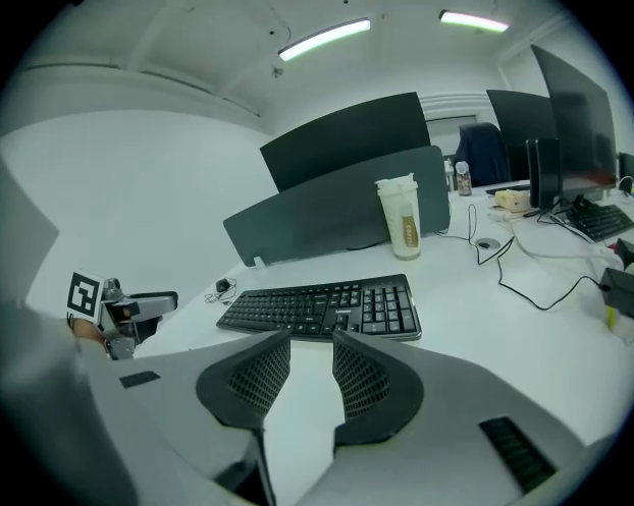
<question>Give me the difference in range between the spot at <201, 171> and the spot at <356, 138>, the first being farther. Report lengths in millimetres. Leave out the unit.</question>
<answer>884</answer>
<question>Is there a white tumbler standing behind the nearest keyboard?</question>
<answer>Yes, a white tumbler is standing on the desk behind it.</answer>
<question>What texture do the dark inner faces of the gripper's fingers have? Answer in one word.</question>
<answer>Mesh</answer>
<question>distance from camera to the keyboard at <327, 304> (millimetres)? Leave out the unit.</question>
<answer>287</answer>
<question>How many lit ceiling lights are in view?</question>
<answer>Two</answer>
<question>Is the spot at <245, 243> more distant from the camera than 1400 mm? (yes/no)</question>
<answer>no</answer>
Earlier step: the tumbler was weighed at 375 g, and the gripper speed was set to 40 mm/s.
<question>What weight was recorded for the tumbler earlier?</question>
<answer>375 g</answer>
